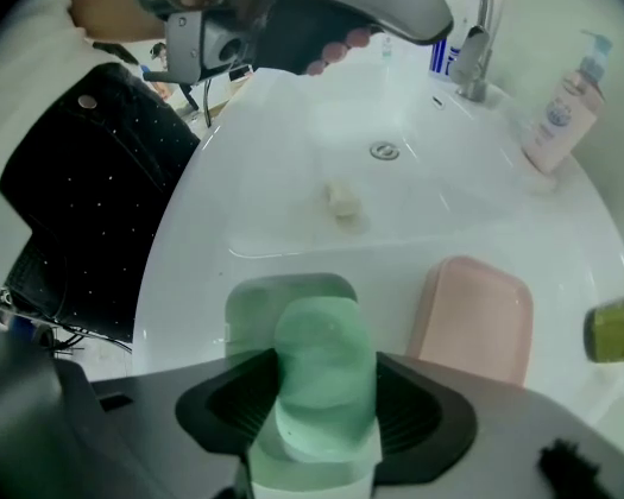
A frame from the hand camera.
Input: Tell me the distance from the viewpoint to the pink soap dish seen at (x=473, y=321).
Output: 3.1in
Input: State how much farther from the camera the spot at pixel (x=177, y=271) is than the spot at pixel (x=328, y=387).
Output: 2.1in
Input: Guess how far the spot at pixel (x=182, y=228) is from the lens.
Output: 5.8in
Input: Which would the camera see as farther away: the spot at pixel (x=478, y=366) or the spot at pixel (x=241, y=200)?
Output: the spot at pixel (x=241, y=200)
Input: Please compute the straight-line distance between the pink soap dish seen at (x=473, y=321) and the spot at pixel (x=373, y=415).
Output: 3.2in
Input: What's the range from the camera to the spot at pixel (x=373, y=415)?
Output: 2.8in
